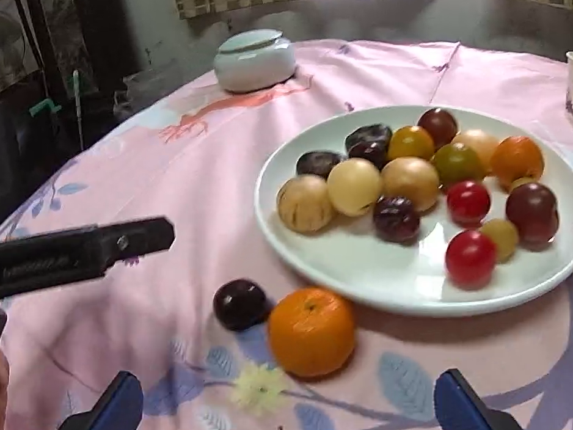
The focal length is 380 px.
Input: Would the dark red fruit at column 467, row 201 mostly fit inside a crop of the image's left half?
[A] yes
[B] no
Output: B
Input: Calling sorted(objects, key=lambda o: o.y) on pixel coordinates with y pointing down, which is last, the dark red fruit at column 467, row 201 or the orange at column 311, row 328?
[A] the orange
[B] the dark red fruit
Output: A
Input: Is a rightward move in the image the correct choice for getting from the orange at column 311, row 328 to the tomato at column 470, row 256?
[A] no
[B] yes
Output: B
Input: If a person described the tomato at column 470, row 256 as being to the left of the orange at column 311, row 328 here, did they get it right?
[A] yes
[B] no
Output: B
Input: Were the photo reflected across its horizontal midline, where would the dark red fruit at column 467, row 201 end up, left or right?
[A] left
[B] right
Output: B
